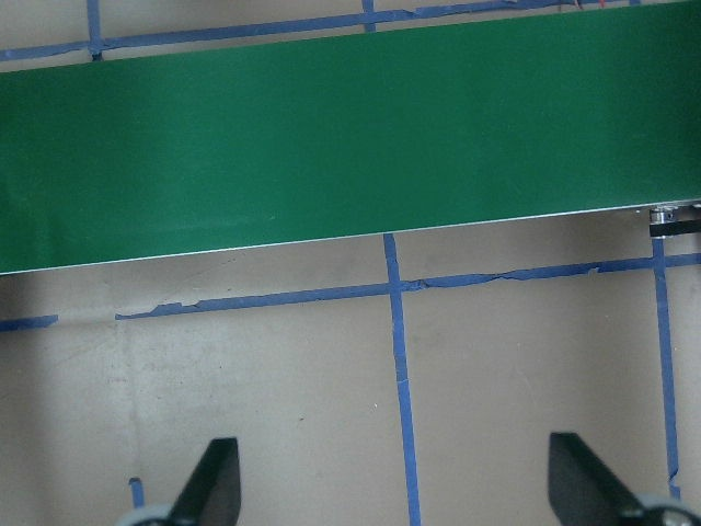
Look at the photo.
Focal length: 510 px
Question: The green conveyor belt at pixel (537, 115) left of the gripper? Reply YES or NO.
Answer: NO.

Question: How far forward must the end effector still travel before its fingertips come level with the green conveyor belt at pixel (537, 115)? Reply in plain English.
Answer: That'd be 9.4 inches.

Question: How much do I need to move up or down, in my own frame, to center the gripper on the green conveyor belt at pixel (537, 115)? Reply in plain English.
Answer: Should be 5.6 inches up.

